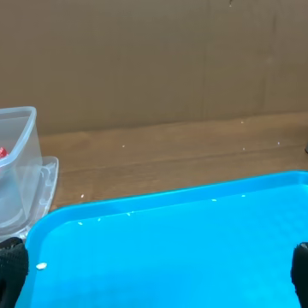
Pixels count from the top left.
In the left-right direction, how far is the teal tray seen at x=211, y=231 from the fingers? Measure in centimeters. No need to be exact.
Right by 6 centimeters
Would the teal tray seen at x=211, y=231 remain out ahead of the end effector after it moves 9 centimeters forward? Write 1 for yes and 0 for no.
1
